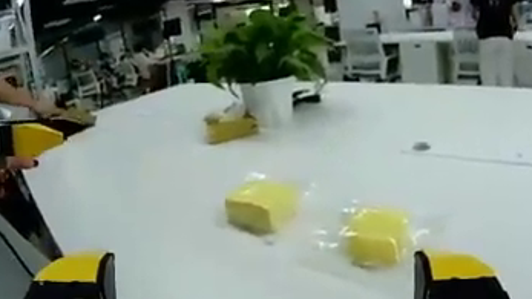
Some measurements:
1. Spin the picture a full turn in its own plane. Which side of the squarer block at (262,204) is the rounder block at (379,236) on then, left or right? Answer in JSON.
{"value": "right"}
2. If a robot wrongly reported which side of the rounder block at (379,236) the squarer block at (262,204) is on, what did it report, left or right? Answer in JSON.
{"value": "right"}
